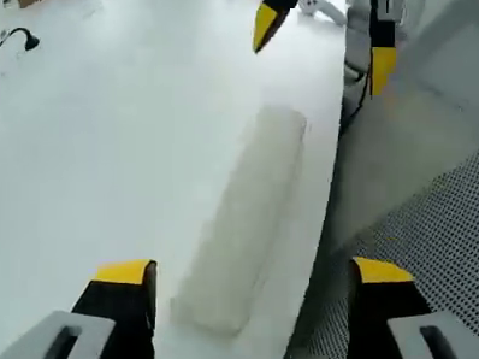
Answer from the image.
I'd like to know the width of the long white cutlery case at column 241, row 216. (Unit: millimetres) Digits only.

59

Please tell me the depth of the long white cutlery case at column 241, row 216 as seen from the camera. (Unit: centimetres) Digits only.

23.5

